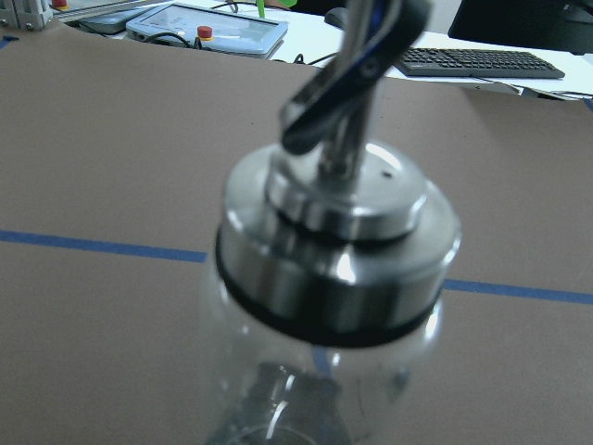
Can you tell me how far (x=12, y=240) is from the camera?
289 millimetres

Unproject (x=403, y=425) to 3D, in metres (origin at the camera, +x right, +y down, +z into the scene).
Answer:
(0.056, 0.108, 0.227)

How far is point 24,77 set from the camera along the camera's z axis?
1.549 ft

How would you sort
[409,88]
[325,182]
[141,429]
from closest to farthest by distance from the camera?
1. [325,182]
2. [141,429]
3. [409,88]

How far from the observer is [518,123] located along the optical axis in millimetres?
556

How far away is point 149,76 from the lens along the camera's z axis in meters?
0.516

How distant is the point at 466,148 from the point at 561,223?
0.437 feet

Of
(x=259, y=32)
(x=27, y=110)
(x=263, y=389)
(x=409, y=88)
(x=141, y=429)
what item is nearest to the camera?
(x=141, y=429)

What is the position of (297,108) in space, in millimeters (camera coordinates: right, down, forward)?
(0, -46, 174)

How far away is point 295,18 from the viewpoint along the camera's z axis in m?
1.146

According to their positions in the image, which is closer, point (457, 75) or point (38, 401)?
point (38, 401)

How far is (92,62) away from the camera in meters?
0.525

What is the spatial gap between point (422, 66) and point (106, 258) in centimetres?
84.5

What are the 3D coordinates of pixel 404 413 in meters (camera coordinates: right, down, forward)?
(0.058, 0.105, 0.232)

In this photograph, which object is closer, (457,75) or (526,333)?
(526,333)

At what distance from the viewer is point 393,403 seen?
236mm

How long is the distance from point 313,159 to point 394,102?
0.411 m

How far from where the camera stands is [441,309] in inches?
11.58

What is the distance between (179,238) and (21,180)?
14.2 centimetres

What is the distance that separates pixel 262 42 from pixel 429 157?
1.817 ft

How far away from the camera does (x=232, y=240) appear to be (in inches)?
7.48

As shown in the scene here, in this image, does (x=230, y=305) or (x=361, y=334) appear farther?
(x=230, y=305)

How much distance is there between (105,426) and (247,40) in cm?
82.2
